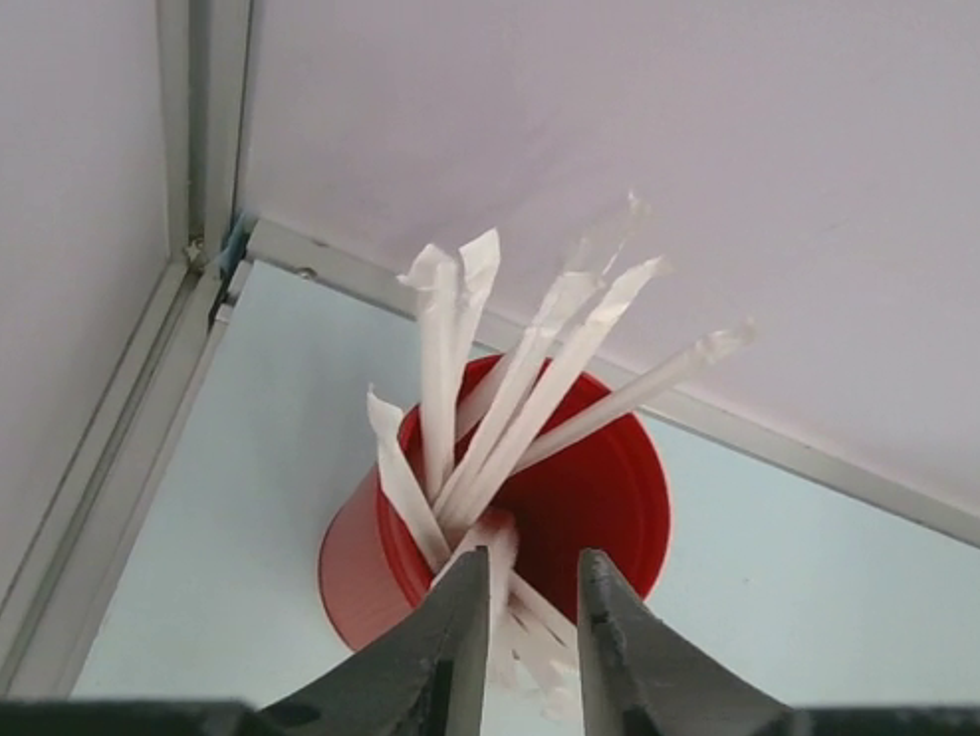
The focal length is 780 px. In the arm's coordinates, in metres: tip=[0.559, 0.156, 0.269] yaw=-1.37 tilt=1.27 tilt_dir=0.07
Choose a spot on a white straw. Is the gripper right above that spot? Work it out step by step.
White straw: at (586, 338)
Going straight down, the gripper lands at: (337, 684)
Error right in the picture ≈ 0.043 m
Error up in the picture ≈ 0.092 m
Picture right, in the arm's axes = (cos(yaw), sin(yaw)) = (cos(-1.37), sin(-1.37)) = (0.199, -0.980)
Picture up, in the arm's axes = (-sin(yaw), cos(yaw)) = (0.980, 0.199)
Move = error right × picture right + error up × picture up = 0.043 × (0.199, -0.980) + 0.092 × (0.980, 0.199) = (0.099, -0.024) m
Goal = tip + move = (0.559, 0.156) + (0.099, -0.024) = (0.658, 0.132) m
Distance to move = √(0.099² + (-0.024)²) = 0.102 m
Lined up (within 0.02 m)? 0.102 ≥ 0.02, so no
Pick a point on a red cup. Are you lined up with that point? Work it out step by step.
Red cup: at (600, 494)
Going straight down, the gripper lands at: (337, 684)
Error right in the picture ≈ 0.086 m
Error up in the picture ≈ 0.069 m
Picture right, in the arm's axes = (cos(yaw), sin(yaw)) = (cos(-1.37), sin(-1.37)) = (0.199, -0.980)
Picture up, in the arm's axes = (-sin(yaw), cos(yaw)) = (0.980, 0.199)
Move = error right × picture right + error up × picture up = 0.086 × (0.199, -0.980) + 0.069 × (0.980, 0.199) = (0.085, -0.071) m
Goal = tip + move = (0.559, 0.156) + (0.085, -0.071) = (0.644, 0.085) m
Distance to move = √(0.085² + (-0.071)²) = 0.111 m
Lined up (within 0.02 m)? 0.111 ≥ 0.02, so no
